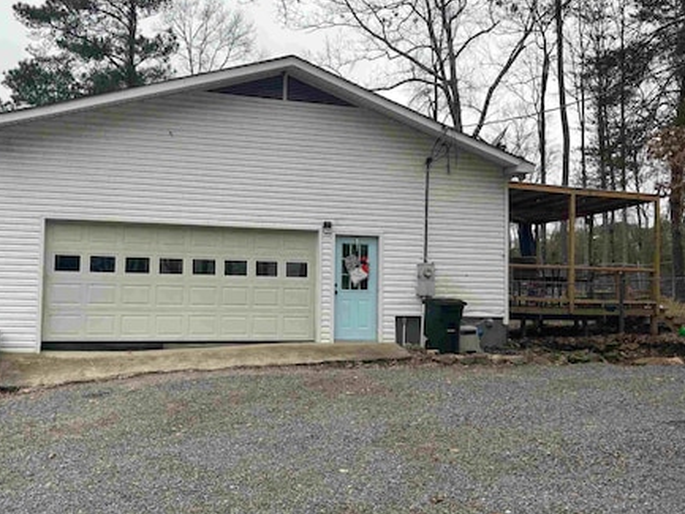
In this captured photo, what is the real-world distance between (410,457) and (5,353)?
7.18 meters

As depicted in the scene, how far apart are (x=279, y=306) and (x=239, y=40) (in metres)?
19.6

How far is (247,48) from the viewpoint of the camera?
2791 cm

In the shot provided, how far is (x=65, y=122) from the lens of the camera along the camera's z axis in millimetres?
10163

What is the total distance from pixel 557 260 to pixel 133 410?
24.8 metres

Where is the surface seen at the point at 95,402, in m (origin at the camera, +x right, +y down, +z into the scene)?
(-2.73, 1.61, 7.16)

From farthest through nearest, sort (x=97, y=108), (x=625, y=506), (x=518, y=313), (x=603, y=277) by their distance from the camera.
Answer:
(x=603, y=277) → (x=518, y=313) → (x=97, y=108) → (x=625, y=506)

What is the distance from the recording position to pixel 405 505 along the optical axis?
395 cm

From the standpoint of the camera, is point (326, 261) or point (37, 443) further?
point (326, 261)

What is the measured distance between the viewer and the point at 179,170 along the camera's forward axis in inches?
420

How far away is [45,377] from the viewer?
28.3 feet

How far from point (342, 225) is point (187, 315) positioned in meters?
3.04

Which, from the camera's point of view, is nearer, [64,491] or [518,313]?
[64,491]

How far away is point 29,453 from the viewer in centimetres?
522

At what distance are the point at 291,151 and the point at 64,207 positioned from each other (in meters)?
3.79

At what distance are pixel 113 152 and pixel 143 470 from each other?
6.88 meters

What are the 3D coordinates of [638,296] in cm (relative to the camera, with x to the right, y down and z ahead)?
(644, 87, 1479)

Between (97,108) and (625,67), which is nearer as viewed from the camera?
(97,108)

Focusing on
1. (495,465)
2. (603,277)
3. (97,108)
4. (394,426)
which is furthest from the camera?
(603,277)

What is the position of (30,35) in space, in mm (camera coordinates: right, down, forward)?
(-11186, -7945, 23255)

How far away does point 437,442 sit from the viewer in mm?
5406

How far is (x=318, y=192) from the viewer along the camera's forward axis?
11.4 metres

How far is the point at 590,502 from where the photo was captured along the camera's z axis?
12.9 ft
